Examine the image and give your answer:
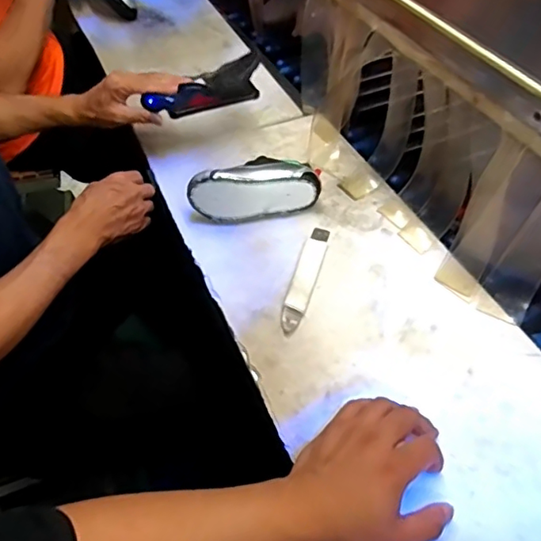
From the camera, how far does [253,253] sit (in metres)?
0.699

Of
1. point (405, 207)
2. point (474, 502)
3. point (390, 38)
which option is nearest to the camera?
point (474, 502)

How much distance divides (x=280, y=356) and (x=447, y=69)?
1.245 feet

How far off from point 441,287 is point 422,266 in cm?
3.7

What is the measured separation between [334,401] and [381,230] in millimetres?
256

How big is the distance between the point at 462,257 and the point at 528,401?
0.568 feet

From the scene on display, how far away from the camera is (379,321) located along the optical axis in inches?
24.73

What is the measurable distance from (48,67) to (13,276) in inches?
29.61

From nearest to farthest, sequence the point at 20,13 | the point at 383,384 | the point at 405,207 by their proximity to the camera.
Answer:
the point at 383,384
the point at 405,207
the point at 20,13

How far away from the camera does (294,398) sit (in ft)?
1.867

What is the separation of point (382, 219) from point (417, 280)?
0.359 feet

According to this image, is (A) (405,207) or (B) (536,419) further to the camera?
(A) (405,207)

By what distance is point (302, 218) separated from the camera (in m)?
0.731

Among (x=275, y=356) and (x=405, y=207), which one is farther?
(x=405, y=207)

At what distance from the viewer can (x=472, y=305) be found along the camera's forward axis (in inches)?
25.08

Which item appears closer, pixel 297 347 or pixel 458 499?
pixel 458 499

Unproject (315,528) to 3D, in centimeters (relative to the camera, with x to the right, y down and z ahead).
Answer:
(3.6, 20.5, 44.6)

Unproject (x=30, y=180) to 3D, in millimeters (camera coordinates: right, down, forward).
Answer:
(-541, -202, 1210)

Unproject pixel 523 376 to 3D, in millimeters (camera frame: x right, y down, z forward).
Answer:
(261, 109, 577)

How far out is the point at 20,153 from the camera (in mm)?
1199

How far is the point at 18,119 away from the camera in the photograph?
31.22 inches

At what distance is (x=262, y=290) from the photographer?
26.14 inches

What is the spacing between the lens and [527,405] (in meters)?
0.556
